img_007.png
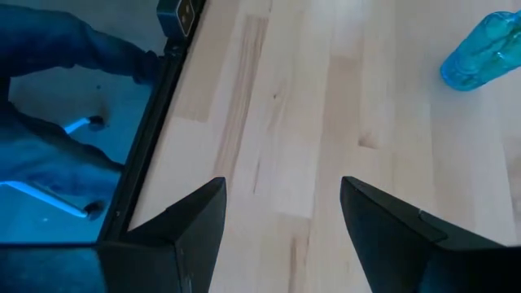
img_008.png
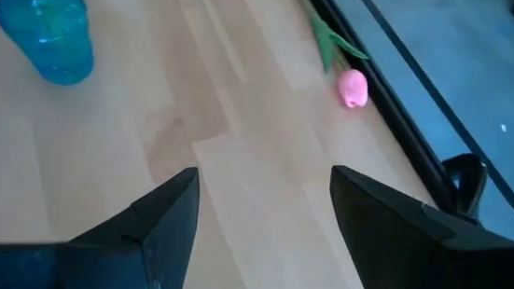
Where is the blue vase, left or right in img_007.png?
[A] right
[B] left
[A]

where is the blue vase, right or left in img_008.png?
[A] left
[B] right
[A]

